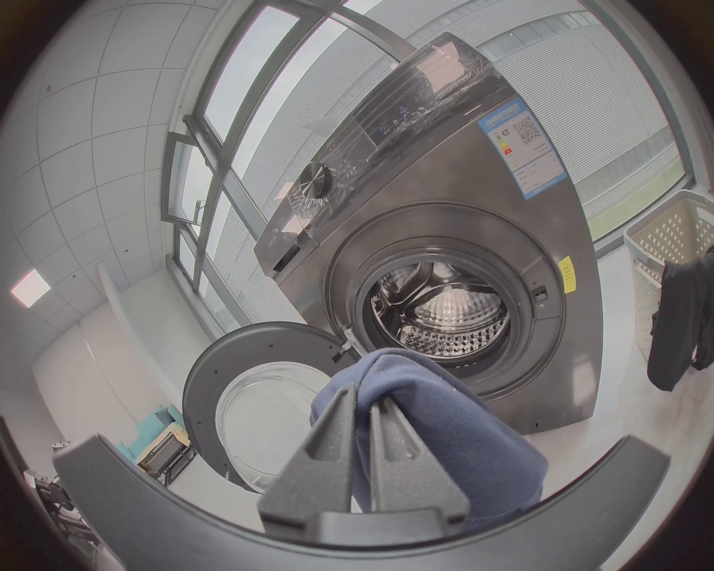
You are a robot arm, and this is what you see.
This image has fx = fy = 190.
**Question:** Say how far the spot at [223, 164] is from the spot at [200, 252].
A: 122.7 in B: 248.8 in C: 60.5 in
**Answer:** C

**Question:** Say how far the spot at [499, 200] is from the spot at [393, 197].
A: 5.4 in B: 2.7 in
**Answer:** A

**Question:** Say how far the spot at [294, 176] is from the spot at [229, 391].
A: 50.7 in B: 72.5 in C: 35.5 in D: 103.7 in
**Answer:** A

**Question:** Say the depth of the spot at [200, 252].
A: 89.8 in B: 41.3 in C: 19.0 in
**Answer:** A

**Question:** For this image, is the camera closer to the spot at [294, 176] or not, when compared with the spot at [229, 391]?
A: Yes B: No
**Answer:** B

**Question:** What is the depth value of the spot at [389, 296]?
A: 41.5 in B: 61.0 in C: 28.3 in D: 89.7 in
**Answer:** C

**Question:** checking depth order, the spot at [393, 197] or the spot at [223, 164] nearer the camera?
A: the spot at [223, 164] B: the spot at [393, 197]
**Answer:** B

